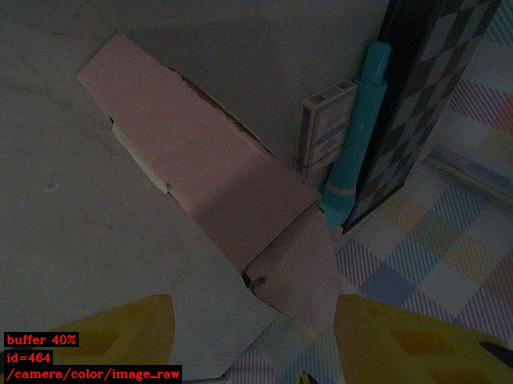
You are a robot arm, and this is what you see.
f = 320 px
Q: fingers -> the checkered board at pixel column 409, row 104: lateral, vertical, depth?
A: Right by 174 mm, up by 9 mm and forward by 286 mm.
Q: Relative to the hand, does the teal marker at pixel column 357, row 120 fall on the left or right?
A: Right.
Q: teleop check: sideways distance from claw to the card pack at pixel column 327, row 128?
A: Right by 72 mm.
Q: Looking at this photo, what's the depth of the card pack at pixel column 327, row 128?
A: 302 mm.
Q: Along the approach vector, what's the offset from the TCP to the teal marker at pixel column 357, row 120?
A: 257 mm.
